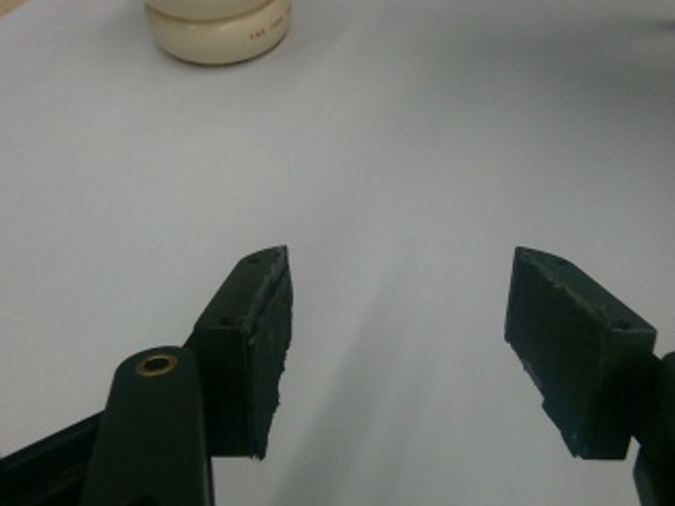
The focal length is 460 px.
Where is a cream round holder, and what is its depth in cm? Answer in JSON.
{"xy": [220, 41], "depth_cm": 29.5}
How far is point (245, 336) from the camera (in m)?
0.071
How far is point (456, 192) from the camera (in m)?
0.254
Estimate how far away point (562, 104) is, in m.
0.296
